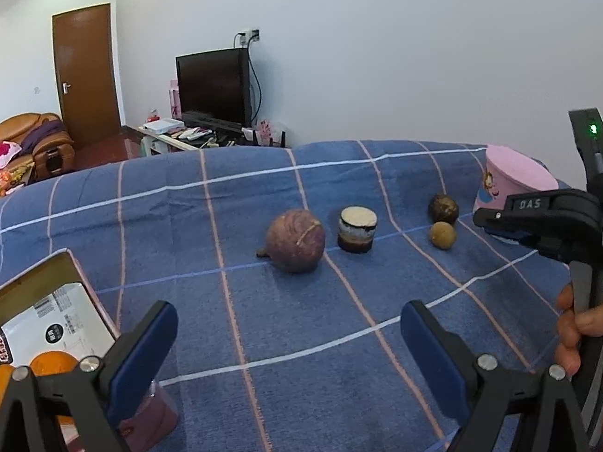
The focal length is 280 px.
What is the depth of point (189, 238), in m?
0.244
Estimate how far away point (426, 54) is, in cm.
81.0
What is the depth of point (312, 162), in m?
0.286
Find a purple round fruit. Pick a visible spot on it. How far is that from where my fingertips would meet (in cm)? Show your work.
Where the fingertips would meet: at (287, 298), depth: about 13.1 cm
Purple round fruit: at (295, 238), depth: about 20.3 cm
Forward = object depth - fingertip depth = 20.3 - 13.1 = 7.2 cm
Right of the fingertips: about 0.5 cm
Down from the fingertips: about -2.5 cm
Total distance = sqrt(forward^2 + right^2 + down^2) = sqrt(7.2^2 + 0.5^2 + (-2.5)^2) = 7.6 cm
